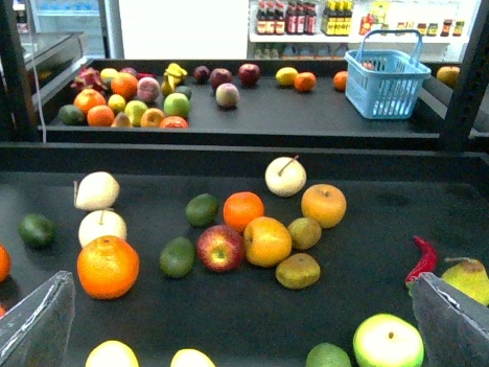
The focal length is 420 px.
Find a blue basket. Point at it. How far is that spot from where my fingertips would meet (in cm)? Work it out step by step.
Where the fingertips would meet: pixel (238, 287), depth ≈ 10.0 cm
Blue basket: pixel (385, 82), depth ≈ 130.0 cm
Ahead = object depth - fingertip depth = 130.0 - 10.0 = 120.0 cm
Right of the fingertips ≈ 55.4 cm
Down from the fingertips ≈ -37.5 cm
Distance = √(ahead² + right² + down²) = √(120.0² + 55.4² + (-37.5)²) = 137.4 cm
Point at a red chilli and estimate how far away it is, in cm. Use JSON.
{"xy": [422, 258], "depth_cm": 71.2}
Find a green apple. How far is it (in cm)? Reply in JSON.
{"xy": [387, 347], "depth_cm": 50.5}
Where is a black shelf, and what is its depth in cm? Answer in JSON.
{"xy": [227, 322], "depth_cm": 61.6}
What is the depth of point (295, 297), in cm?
65.7
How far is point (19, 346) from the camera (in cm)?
7.6
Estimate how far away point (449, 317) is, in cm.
8.6
